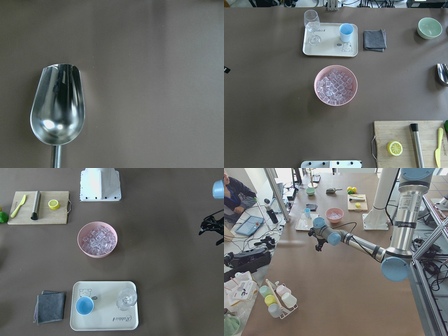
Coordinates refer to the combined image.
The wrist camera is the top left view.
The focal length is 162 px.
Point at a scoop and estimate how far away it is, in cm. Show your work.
Location: (58, 109)
Edge pixels: (31, 109), (84, 121)
Apparent size = sqrt((84 - 31)**2 + (121 - 109)**2) = 54 px
Real size ~ 10.0 cm
Distance = focal length * real size / apparent size = 162 * 10.0 / 54 = 30.0 cm
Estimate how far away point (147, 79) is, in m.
0.312
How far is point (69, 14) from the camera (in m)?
0.316
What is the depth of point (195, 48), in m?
0.304
